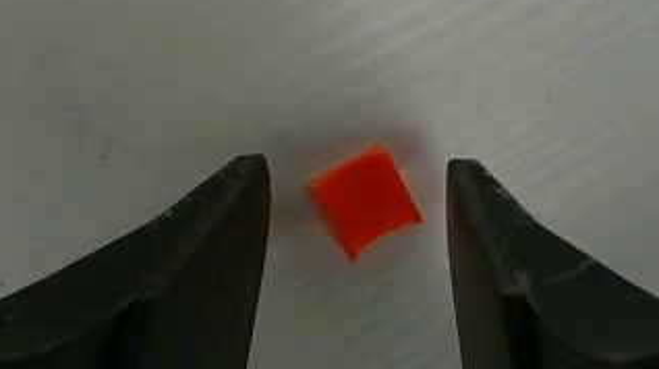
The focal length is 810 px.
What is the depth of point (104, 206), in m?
0.15
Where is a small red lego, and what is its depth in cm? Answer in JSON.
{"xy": [363, 200], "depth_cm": 15.6}
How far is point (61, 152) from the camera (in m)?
0.15
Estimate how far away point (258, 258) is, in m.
0.13
